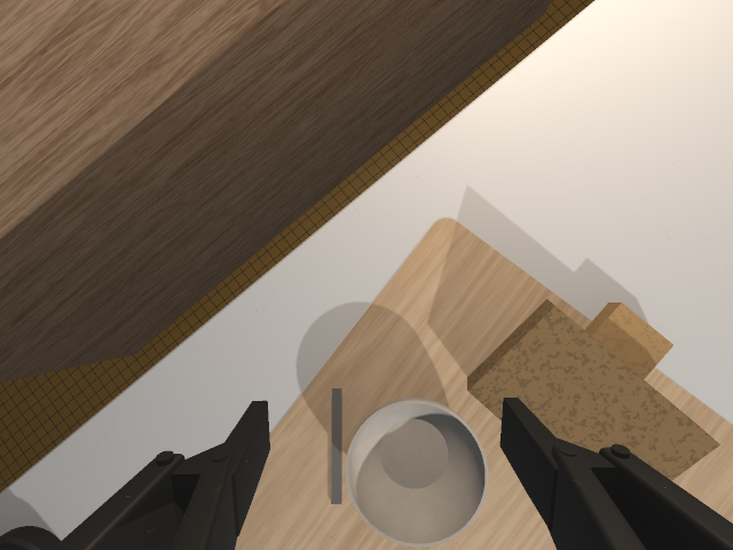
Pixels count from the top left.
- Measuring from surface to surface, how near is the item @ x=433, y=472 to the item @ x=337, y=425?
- 1.9 centimetres.
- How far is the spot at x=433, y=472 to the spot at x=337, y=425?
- 9.0 centimetres.
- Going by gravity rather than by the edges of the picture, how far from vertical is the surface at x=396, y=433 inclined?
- 90°.
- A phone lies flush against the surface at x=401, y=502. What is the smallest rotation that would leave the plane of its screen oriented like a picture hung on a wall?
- 50°.
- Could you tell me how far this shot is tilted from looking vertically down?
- 6°.
